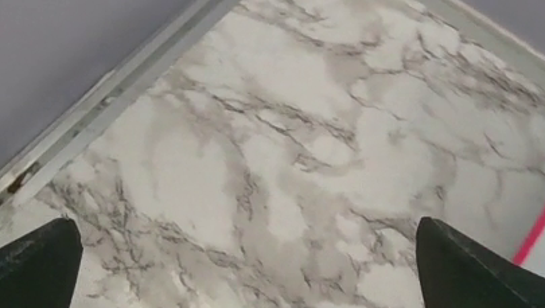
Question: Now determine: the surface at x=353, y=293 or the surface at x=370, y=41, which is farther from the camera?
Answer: The surface at x=370, y=41.

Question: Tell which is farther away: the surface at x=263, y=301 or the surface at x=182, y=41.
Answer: The surface at x=182, y=41.

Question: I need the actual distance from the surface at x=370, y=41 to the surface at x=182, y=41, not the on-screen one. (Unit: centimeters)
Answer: 17.5 centimeters.

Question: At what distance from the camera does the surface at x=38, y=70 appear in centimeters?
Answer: 46.1 centimeters.

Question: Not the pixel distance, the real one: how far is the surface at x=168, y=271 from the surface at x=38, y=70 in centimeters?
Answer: 18.9 centimeters.

